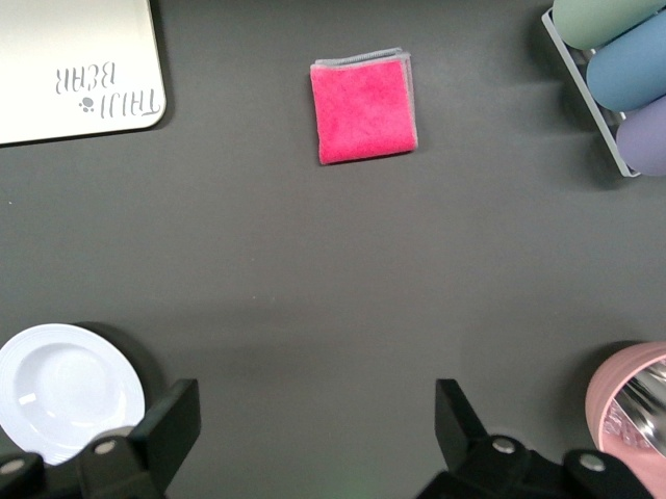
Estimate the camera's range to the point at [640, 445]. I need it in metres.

About 0.527 m.

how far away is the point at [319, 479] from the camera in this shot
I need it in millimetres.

About 593 mm.

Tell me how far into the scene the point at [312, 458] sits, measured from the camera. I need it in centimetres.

About 58.9 cm.

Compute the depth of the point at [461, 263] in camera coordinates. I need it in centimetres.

About 52.9 cm.

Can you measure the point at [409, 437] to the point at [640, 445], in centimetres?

About 30.0 cm.

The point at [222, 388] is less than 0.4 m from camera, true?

No.

